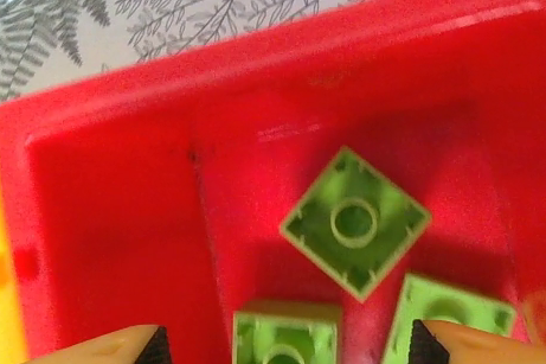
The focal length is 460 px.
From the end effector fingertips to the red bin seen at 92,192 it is 6cm.
